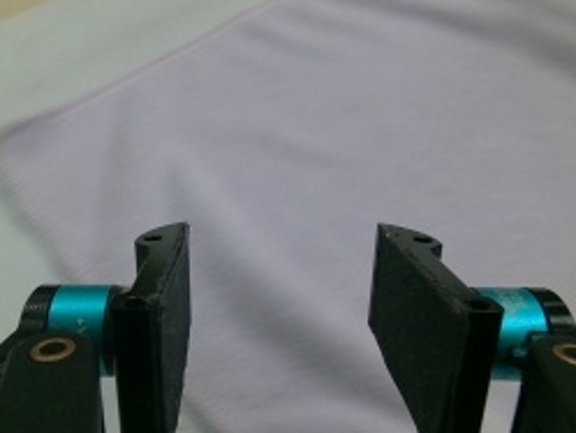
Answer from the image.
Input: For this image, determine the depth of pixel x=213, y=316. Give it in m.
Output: 0.188 meters
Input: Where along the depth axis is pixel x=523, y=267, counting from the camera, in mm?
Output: 219 millimeters
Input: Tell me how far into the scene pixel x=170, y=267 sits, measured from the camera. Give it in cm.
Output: 8.6 centimeters
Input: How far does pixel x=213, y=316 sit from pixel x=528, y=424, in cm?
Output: 13.1 centimeters
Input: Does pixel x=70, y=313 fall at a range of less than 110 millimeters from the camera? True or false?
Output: true
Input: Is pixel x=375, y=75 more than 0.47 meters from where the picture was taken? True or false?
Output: false
